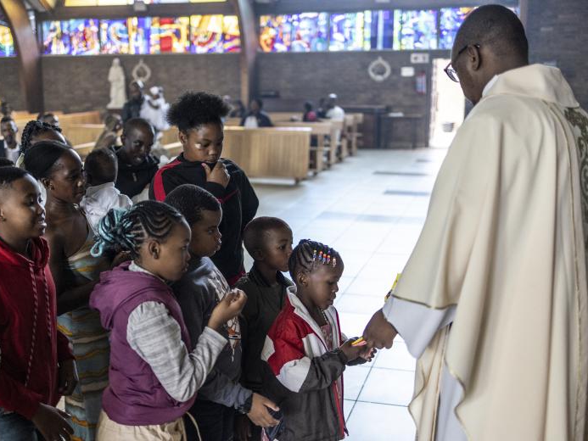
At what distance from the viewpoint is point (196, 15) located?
18.1 m

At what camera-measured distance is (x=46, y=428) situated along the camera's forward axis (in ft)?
6.21

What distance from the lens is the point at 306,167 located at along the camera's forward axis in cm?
1119

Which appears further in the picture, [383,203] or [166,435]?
[383,203]

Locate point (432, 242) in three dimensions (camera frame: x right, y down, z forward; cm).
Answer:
(37, 6, 180)

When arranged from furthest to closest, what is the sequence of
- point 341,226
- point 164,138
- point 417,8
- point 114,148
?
point 417,8, point 164,138, point 341,226, point 114,148

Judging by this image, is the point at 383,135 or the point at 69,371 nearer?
the point at 69,371

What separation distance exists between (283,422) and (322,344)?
293 millimetres

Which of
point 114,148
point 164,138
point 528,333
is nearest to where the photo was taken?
point 528,333

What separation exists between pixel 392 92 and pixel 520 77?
1608 centimetres

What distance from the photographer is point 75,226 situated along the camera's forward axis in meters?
2.38

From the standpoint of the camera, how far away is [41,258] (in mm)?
2024

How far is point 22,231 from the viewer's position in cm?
194

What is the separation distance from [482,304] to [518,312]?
94mm

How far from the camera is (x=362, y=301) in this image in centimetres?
516

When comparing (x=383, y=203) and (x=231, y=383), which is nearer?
(x=231, y=383)

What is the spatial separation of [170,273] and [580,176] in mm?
1162

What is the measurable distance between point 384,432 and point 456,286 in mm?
1599

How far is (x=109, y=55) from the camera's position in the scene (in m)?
19.3

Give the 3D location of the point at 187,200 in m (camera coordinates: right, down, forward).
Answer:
(-0.34, -0.06, 2.15)

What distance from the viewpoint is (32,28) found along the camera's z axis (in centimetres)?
1923

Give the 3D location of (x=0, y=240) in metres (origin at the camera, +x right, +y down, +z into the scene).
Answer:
(-0.82, 0.06, 1.93)

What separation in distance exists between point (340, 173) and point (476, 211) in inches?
426
